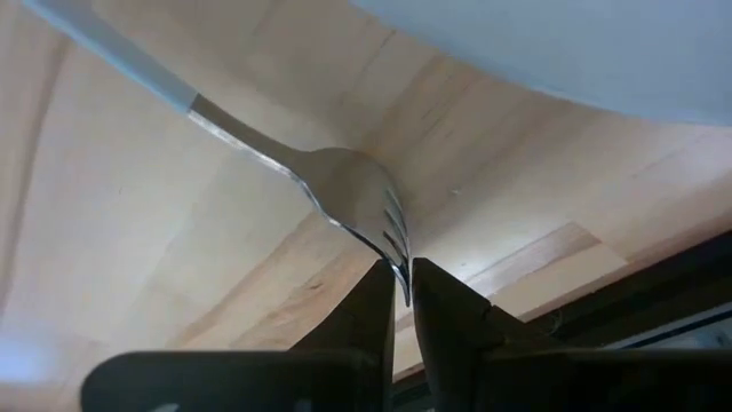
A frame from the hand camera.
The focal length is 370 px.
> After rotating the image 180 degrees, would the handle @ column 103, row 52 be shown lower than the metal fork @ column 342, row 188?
Yes
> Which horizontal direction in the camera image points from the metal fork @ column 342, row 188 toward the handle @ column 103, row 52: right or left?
Left
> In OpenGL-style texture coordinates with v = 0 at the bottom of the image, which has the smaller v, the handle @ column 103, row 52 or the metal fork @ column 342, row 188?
The metal fork
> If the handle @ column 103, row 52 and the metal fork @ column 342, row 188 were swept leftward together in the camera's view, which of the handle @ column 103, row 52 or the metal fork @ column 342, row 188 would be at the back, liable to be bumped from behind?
The metal fork
